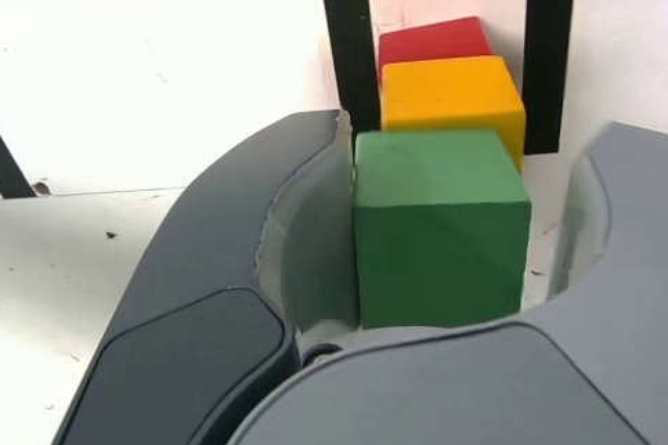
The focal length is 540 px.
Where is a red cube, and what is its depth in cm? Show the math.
Position in the image: (432, 43)
Endpoints: (378, 56), (484, 33)
Size in the image = sqrt((484 - 378)**2 + (56 - 33)**2) = 108 px
Physical size ~ 4.1 cm
Distance = focal length * physical size / size in the image = 540 * 4.1 / 108 = 20.5 cm
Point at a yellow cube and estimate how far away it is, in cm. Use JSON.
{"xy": [451, 96], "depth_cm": 16.5}
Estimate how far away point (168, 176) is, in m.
0.27
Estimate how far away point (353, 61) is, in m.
0.23
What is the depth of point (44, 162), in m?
0.27
